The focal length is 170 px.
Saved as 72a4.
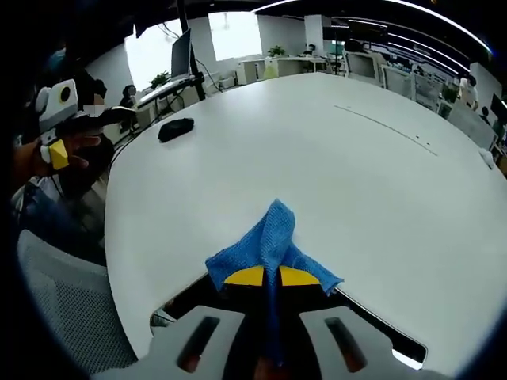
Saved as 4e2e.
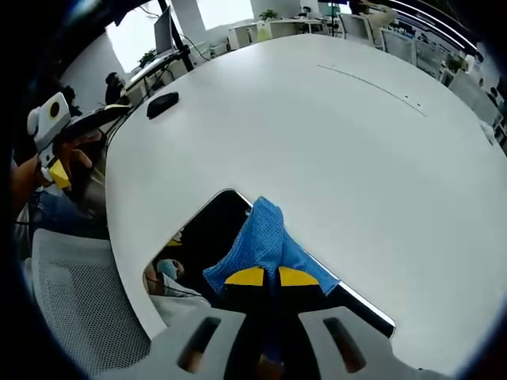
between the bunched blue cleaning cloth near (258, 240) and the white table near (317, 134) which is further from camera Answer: the white table
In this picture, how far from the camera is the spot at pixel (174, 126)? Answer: 27.5 centimeters
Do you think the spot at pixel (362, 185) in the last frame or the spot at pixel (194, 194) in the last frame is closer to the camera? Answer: the spot at pixel (362, 185) in the last frame
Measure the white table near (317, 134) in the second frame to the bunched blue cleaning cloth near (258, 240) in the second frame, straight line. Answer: 15.6 centimeters
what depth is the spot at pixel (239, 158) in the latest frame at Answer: 19.7 centimeters
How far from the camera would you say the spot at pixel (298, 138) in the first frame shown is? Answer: 26.7 centimeters
